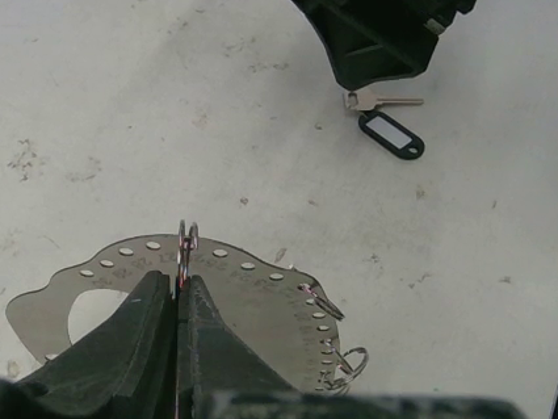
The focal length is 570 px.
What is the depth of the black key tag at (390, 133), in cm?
37.5
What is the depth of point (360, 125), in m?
0.38
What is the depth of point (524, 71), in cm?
39.2
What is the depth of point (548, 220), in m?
0.33
